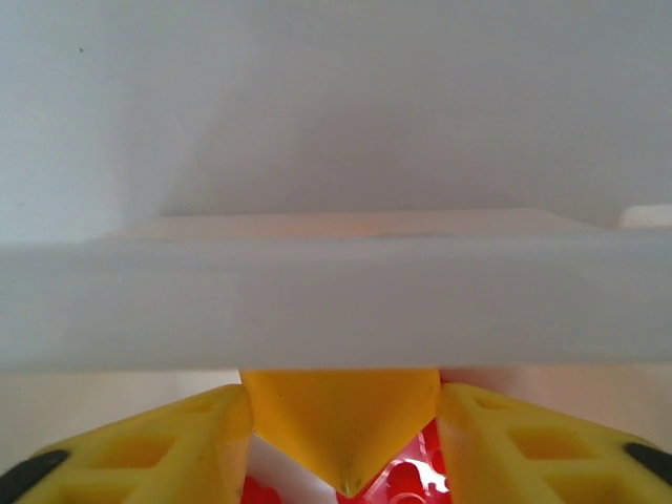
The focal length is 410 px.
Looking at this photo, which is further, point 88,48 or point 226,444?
point 88,48

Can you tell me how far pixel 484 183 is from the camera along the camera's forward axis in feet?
0.336

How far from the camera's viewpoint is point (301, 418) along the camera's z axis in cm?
8.6

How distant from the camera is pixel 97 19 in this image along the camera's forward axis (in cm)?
9.7

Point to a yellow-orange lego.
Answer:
[341,420]

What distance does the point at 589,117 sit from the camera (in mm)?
98

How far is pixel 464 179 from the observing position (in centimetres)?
10.2

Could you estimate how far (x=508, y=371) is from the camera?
0.114 metres

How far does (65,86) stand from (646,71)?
5.47 inches

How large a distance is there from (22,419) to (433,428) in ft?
0.404

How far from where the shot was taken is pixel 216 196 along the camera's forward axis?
0.105 meters

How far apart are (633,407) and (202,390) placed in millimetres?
123

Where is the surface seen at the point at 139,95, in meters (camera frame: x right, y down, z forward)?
(-0.049, -0.038, 0.101)

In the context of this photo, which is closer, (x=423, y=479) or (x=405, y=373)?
(x=405, y=373)

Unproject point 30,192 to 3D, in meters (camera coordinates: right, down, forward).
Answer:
(-0.081, -0.016, 0.108)

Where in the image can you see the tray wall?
(336, 305)

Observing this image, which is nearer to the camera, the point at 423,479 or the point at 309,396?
the point at 309,396

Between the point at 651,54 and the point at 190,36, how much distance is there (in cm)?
10.7

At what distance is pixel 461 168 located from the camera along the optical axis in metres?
0.102
